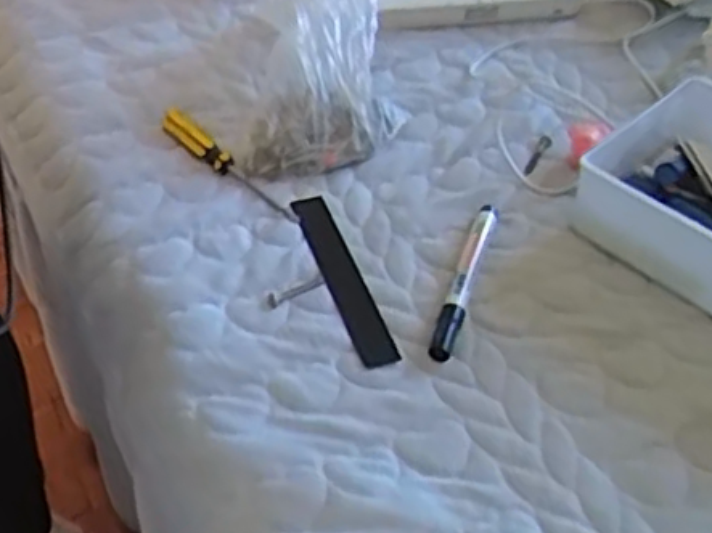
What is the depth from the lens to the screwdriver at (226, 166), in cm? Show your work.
Opposite edges: (165, 111), (295, 222)
True size across the line of sight ≈ 12.3 cm
Size in pixels = √((295 − 165)² + (222 − 111)²) = 171 px
Focal length ≈ 920 px
Depth = focal length × true size / size in pixels = 920 × 12.3 / 171 = 66.2 cm
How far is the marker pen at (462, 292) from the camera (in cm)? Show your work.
Opposite edges: (491, 205), (435, 362)
True size across the line of sight ≈ 10.6 cm
Size in pixels = √((491 − 435)² + (362 − 205)²) = 167 px
Depth = focal length × true size / size in pixels = 920 × 10.6 / 167 = 58.4 cm
